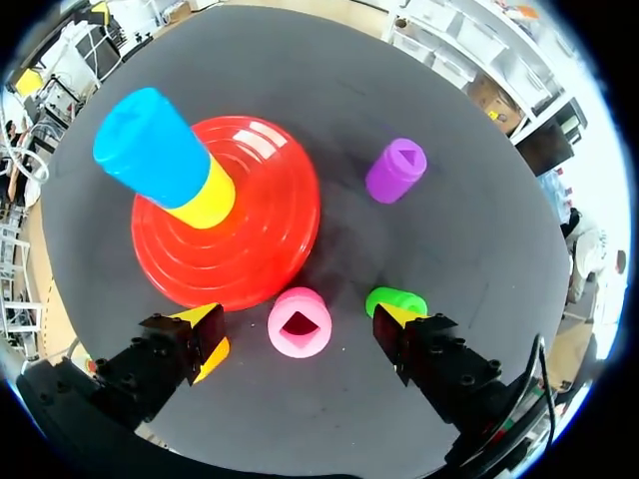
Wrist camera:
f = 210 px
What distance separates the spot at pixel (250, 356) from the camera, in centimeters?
Looks like 14.7 centimeters.
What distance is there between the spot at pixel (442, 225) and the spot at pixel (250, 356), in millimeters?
~210 millimeters
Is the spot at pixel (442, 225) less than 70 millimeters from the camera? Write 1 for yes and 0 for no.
0
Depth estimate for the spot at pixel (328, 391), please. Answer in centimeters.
Roughly 14.4 centimeters from the viewpoint.
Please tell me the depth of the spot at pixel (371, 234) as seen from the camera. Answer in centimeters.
It's roughly 16.9 centimeters from the lens.
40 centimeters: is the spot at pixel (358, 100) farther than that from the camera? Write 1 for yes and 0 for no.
0
